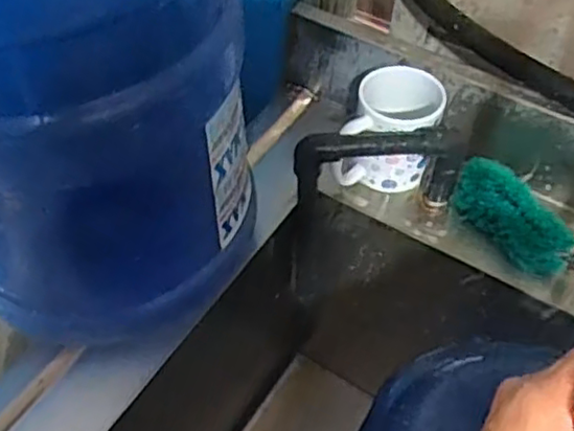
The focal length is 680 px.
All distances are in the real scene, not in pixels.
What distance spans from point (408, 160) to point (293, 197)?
0.117 meters

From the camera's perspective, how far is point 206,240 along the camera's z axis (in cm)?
52.7

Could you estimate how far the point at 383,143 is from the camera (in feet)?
2.006

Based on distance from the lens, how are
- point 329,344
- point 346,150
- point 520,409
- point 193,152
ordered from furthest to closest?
point 329,344, point 346,150, point 193,152, point 520,409

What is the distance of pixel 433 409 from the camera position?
46.2cm

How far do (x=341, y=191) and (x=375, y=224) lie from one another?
0.159 ft

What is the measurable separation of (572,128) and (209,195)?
0.340 meters

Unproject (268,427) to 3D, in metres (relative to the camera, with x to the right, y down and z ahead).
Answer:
(-0.024, 0.274, 0.880)

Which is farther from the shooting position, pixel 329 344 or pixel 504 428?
pixel 329 344

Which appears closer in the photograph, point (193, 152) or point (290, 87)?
point (193, 152)

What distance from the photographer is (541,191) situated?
68.7 cm

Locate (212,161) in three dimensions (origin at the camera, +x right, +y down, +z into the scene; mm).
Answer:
(-52, -38, 479)

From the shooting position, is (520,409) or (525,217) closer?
(520,409)

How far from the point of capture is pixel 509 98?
634 mm

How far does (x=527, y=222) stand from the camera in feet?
2.079

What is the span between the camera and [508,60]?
2.101 feet

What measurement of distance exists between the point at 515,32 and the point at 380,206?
241 millimetres

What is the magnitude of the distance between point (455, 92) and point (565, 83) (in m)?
0.097

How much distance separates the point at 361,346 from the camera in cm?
84.2

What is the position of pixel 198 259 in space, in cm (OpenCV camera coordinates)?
(-7.0, 3.5, 53.4)

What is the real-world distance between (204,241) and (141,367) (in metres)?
0.125

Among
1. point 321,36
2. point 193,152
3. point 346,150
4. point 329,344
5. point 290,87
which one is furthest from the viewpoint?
point 329,344

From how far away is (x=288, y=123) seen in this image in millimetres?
757
